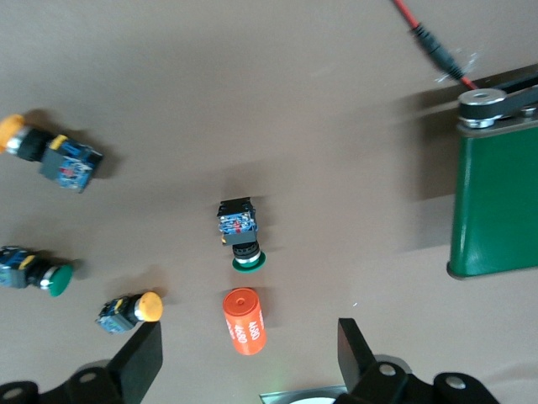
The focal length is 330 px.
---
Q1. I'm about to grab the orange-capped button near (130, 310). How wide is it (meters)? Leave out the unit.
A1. 0.040

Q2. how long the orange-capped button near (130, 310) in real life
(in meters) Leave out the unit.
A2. 0.085

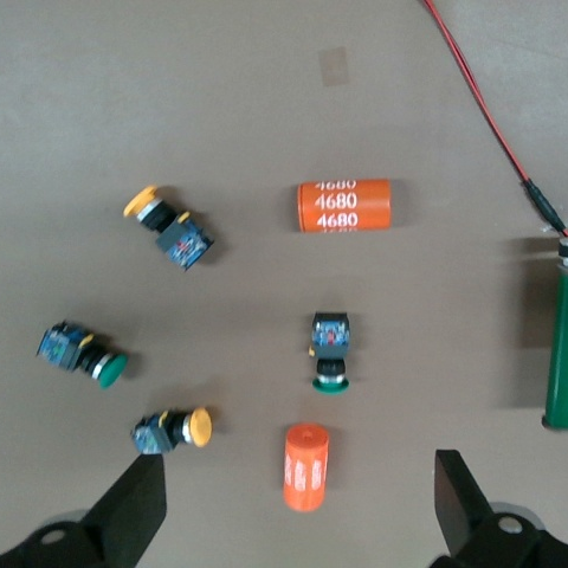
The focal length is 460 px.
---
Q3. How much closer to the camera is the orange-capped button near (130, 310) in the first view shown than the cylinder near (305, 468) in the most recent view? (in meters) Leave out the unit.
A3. 0.067

